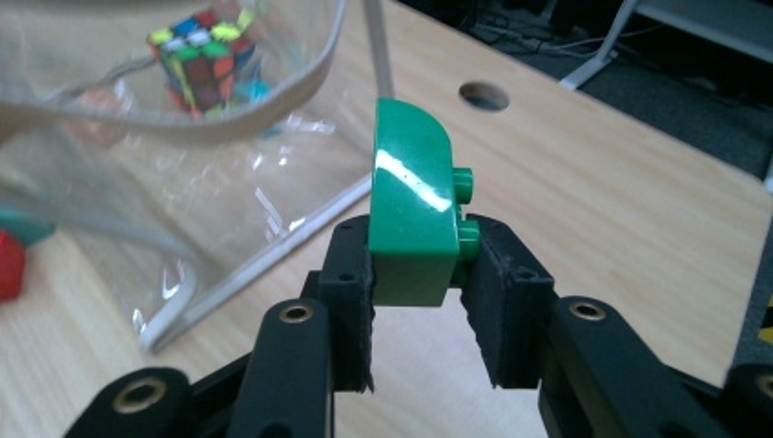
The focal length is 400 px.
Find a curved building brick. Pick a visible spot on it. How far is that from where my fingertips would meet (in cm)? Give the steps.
Where the fingertips would meet: at (417, 242), depth: about 11.2 cm
Curved building brick: at (414, 214), depth: about 8.9 cm
Ahead = object depth - fingertip depth = 8.9 - 11.2 = -2.3 cm
Right of the fingertips: about -0.2 cm
Down from the fingertips: about -0.8 cm
Total distance = sqrt(ahead^2 + right^2 + down^2) = sqrt((-2.3)^2 + (-0.2)^2 + (-0.8)^2) = 2.4 cm
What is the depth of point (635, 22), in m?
1.70
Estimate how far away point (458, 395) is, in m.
0.21
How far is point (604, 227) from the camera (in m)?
0.29
